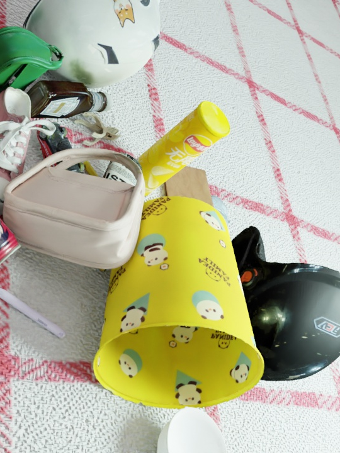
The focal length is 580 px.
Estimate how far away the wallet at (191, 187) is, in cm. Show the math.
Edge pixels: (164, 184), (210, 194)
Physical size across the view ≈ 9.6 cm
Size in pixels = √((210 - 164)² + (194 - 184)²) = 47 px
Distance = focal length × physical size / size in pixels = 580 × 9.6 / 47 = 118.5 cm
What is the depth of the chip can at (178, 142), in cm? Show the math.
Edge pixels: (143, 175), (224, 113)
Physical size across the view ≈ 18.4 cm
Size in pixels = √((224 - 143)² + (175 - 113)²) = 102 px
Distance = focal length × physical size / size in pixels = 580 × 18.4 / 102 = 104.6 cm
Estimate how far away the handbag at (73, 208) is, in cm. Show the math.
Edge pixels: (3, 205), (143, 205)
Physical size across the view ≈ 21.3 cm
Size in pixels = 143 - 3 = 140 px
Distance = focal length × physical size / size in pixels = 580 × 21.3 / 140 = 88.2 cm
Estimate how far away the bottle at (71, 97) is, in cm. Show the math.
Edge pixels: (29, 98), (107, 98)
Physical size across the view ≈ 14.1 cm
Size in pixels = 107 - 29 = 78 px
Distance = focal length × physical size / size in pixels = 580 × 14.1 / 78 = 104.8 cm
